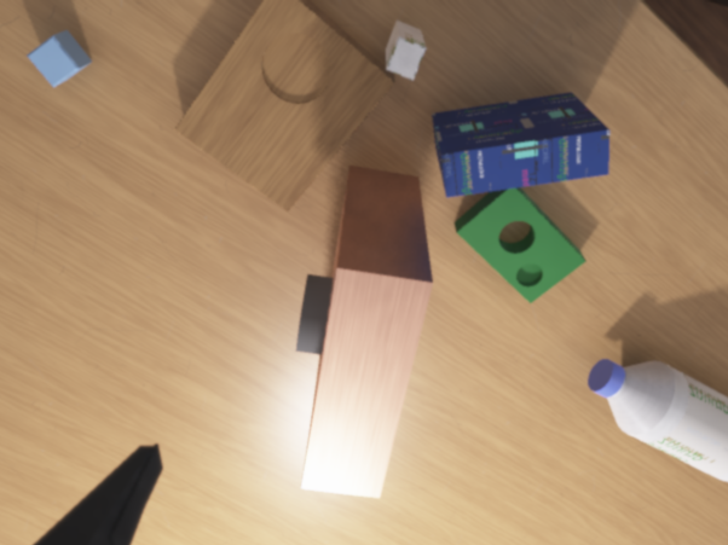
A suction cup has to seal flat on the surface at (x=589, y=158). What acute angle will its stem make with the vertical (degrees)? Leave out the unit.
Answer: 0
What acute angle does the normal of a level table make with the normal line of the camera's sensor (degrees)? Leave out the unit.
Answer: 29
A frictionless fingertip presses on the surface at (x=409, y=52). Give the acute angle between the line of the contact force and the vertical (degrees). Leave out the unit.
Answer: 0
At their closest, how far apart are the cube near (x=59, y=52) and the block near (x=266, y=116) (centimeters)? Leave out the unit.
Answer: 7
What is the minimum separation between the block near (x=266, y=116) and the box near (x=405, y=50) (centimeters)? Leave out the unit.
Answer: 1
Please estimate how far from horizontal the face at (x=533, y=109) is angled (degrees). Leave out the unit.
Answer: 90
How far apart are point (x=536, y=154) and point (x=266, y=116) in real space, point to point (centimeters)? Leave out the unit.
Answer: 19
